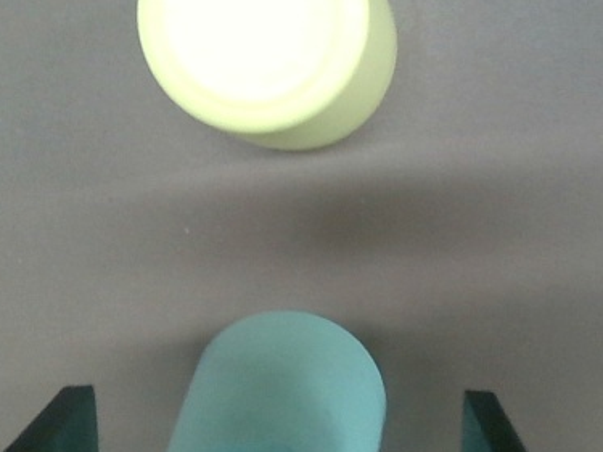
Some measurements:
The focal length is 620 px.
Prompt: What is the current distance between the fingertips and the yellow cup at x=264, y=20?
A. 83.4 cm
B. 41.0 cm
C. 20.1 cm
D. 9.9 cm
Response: D

